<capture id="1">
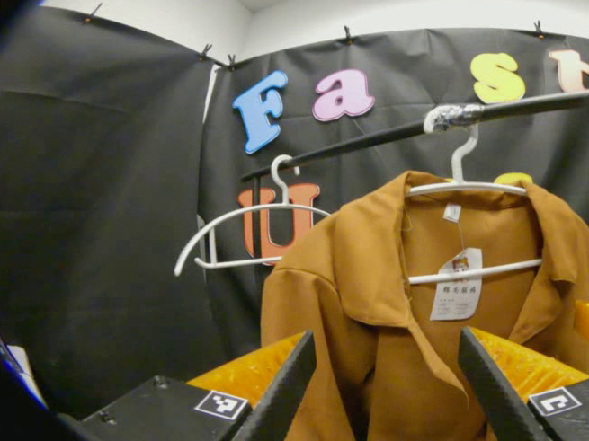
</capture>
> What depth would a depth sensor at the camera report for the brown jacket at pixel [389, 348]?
around 21.9 centimetres
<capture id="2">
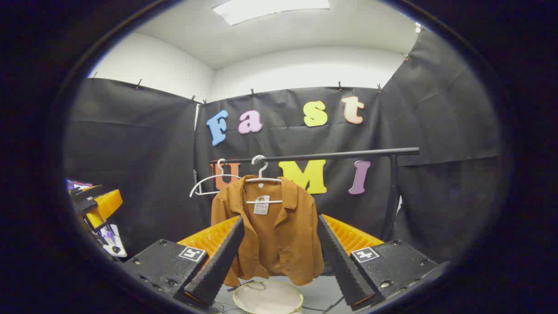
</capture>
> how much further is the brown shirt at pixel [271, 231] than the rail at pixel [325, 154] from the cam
around 14.3 centimetres
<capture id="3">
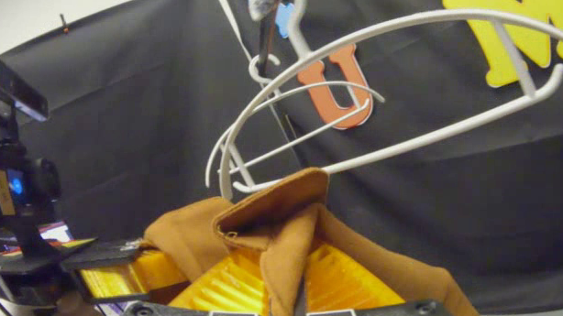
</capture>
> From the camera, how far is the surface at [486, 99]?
around 55.5 centimetres
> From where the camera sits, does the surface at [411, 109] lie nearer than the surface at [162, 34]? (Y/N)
Y
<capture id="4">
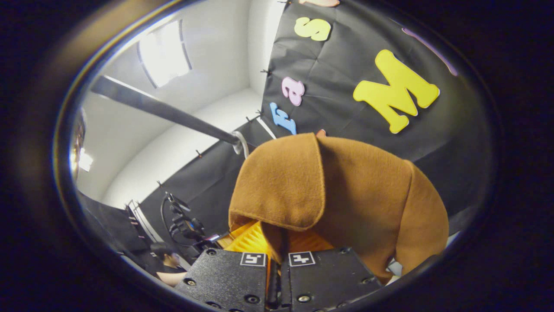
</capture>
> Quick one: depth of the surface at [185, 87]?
around 147.9 centimetres
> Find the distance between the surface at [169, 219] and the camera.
around 94.7 centimetres
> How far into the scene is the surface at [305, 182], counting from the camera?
around 8.7 centimetres
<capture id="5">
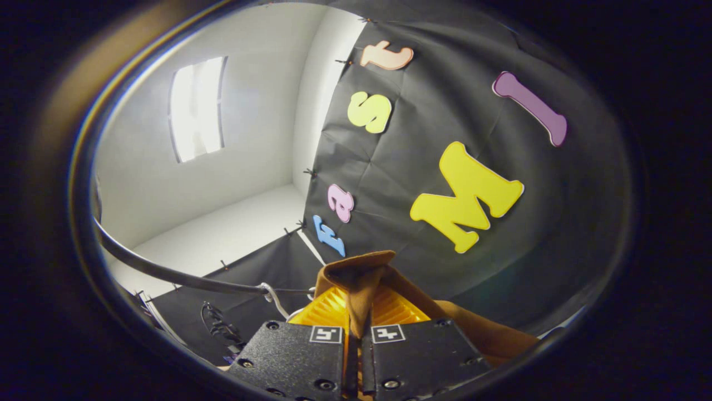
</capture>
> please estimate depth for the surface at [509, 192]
around 37.2 centimetres
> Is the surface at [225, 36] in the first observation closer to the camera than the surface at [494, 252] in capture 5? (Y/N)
N
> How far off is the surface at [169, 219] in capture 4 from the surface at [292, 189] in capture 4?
around 154.7 centimetres
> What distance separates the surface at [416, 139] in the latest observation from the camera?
around 57.9 centimetres
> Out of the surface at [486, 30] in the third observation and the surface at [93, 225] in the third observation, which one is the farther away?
the surface at [93, 225] in the third observation
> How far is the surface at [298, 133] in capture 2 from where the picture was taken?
around 114.0 centimetres
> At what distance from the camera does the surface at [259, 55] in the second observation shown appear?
around 181.4 centimetres
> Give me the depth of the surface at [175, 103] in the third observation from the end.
around 115.2 centimetres
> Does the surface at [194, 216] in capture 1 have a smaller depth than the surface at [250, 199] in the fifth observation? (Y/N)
Y
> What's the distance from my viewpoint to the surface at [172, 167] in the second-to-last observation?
around 170.9 centimetres
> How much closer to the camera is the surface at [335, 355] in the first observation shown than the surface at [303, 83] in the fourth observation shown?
48.6 centimetres
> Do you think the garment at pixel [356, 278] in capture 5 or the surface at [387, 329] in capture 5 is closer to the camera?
the surface at [387, 329] in capture 5
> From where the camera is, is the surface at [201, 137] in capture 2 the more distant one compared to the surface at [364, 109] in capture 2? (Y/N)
Y
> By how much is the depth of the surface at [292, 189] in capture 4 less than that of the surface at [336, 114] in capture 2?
103.1 centimetres
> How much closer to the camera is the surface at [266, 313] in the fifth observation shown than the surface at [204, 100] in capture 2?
37.3 centimetres
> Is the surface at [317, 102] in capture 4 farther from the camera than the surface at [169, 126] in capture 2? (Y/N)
N
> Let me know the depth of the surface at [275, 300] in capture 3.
around 9.3 centimetres
